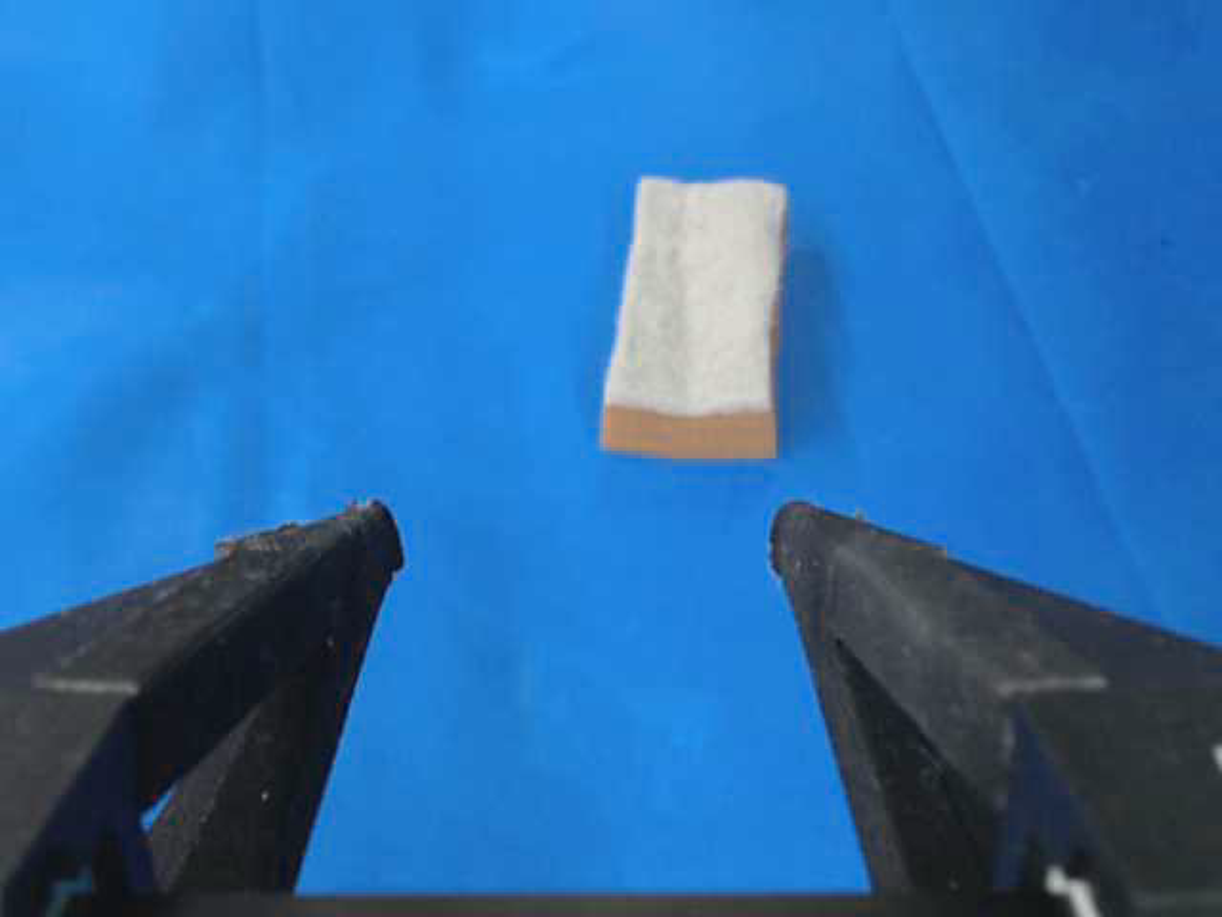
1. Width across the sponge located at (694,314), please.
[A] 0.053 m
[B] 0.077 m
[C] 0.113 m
[A]
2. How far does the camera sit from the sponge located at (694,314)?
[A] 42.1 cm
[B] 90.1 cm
[A]
